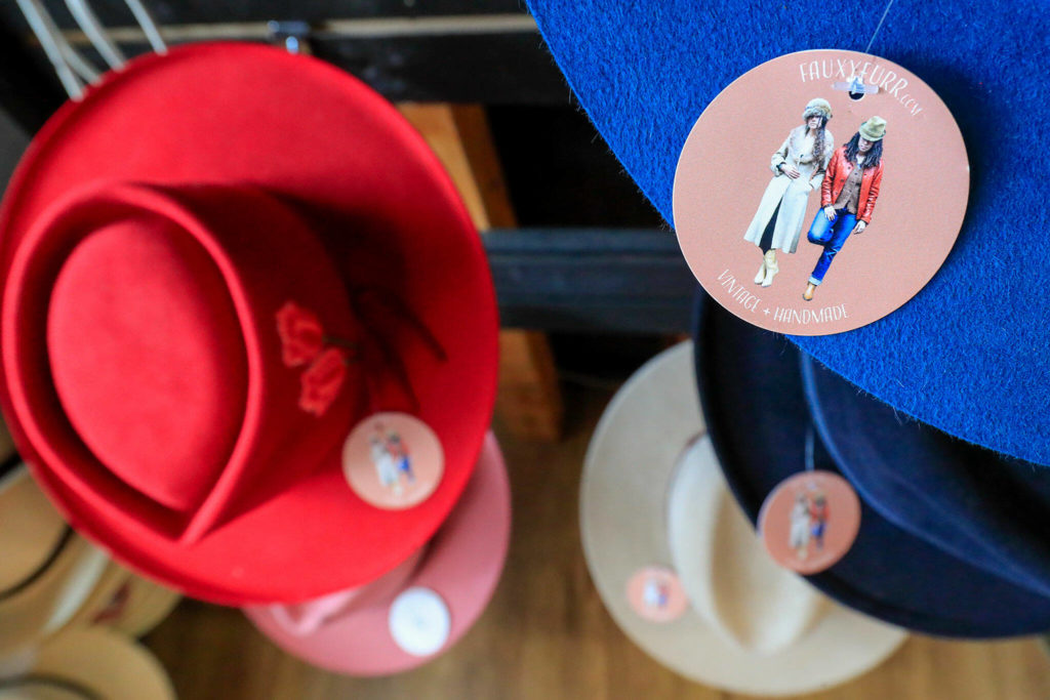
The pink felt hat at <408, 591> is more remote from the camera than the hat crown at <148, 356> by 36 centimeters.
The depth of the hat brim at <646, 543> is 103 centimeters.
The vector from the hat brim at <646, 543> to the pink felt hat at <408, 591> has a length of 24 centimeters.
